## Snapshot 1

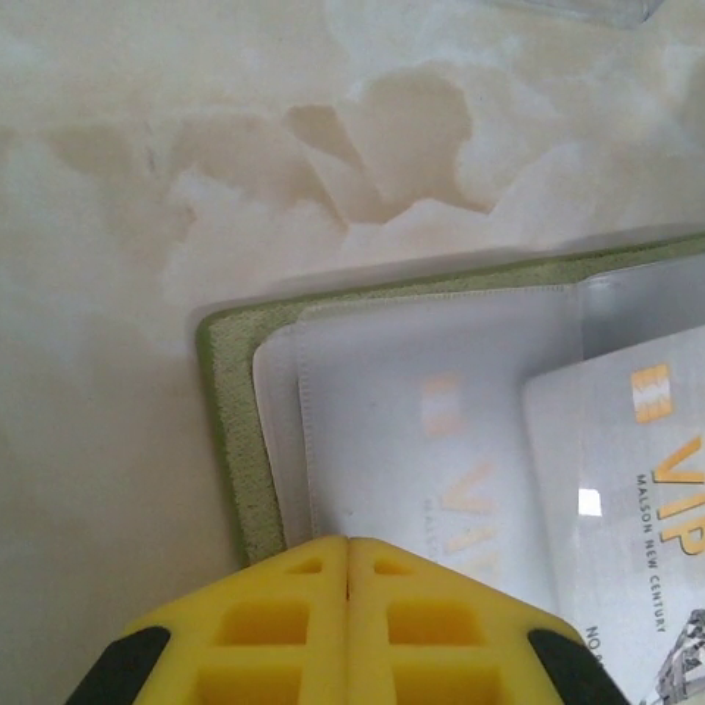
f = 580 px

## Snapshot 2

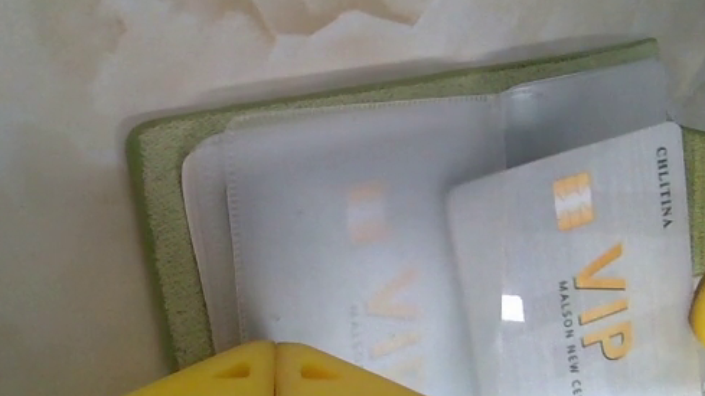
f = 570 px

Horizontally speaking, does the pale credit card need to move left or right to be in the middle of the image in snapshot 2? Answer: Left
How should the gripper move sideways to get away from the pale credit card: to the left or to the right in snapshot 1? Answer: Left
